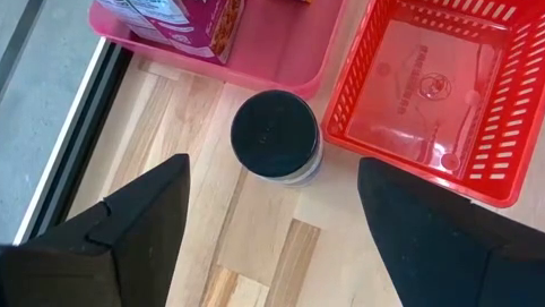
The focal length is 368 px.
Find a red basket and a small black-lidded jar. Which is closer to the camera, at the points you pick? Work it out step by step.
Red basket: at (443, 92), depth ≈ 27.2 cm
Small black-lidded jar: at (275, 136), depth ≈ 18.2 cm
Depths: 18.2 < 27.2
Closer: small black-lidded jar
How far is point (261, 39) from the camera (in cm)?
31.7
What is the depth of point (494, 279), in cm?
5.7
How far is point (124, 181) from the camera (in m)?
0.313
